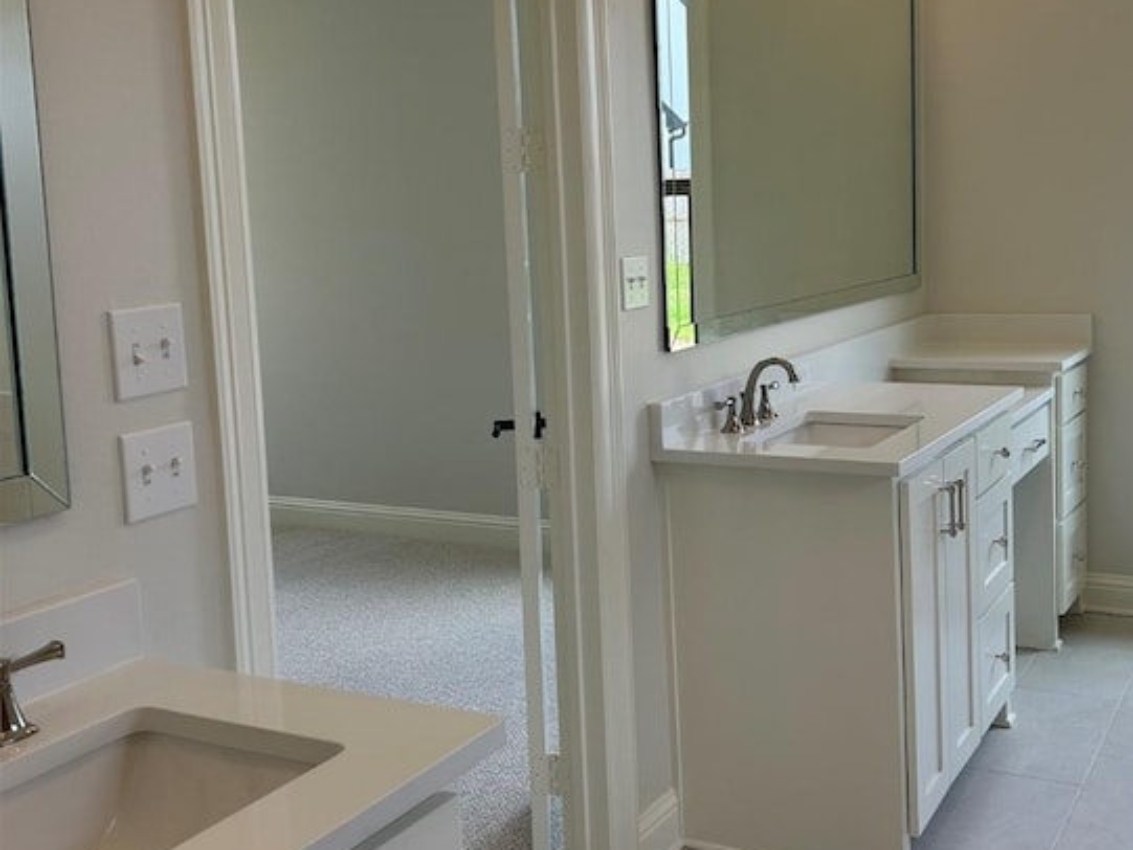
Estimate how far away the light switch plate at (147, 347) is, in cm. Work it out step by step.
Endpoints: (140, 306), (150, 397)
Real span ≈ 10.4 cm
Span in pixels = √((150 - 140)² + (397 - 306)²) = 92 px
Focal length ≈ 1290 px
Depth = focal length × real span / span in pixels = 1290 × 10.4 / 92 = 145.8 cm
